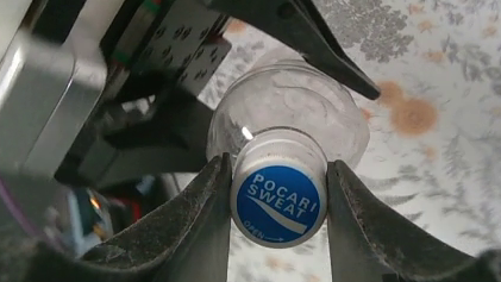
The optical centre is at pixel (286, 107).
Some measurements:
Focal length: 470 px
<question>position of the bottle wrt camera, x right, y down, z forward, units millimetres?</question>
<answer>6, -2, 189</answer>
